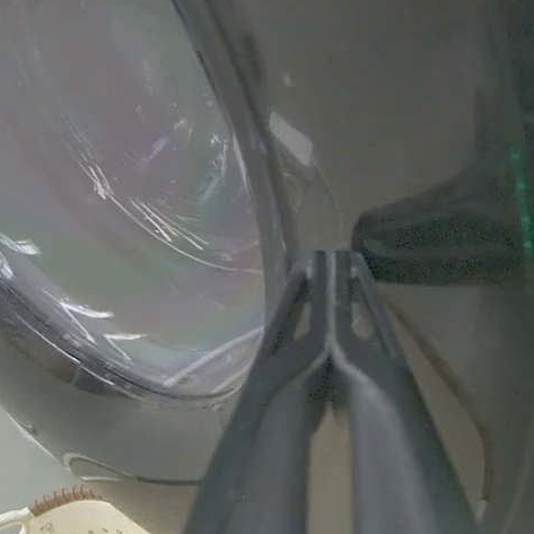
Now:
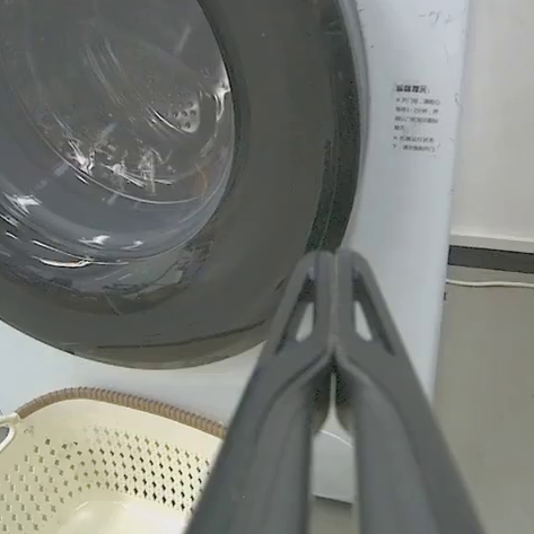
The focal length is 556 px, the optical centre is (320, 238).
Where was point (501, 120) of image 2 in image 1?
out of view
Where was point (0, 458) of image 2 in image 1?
out of view
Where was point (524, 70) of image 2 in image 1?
out of view
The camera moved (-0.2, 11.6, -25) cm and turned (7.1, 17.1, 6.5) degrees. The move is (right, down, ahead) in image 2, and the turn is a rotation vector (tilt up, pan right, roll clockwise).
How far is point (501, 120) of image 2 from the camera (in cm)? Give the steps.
Same point in image 1: out of view, so can't triangulate
Estimated depth ≈ 90.0 cm
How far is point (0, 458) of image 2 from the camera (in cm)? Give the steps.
Same point in image 1: out of view, so can't triangulate
Estimated depth ≈ 56.1 cm
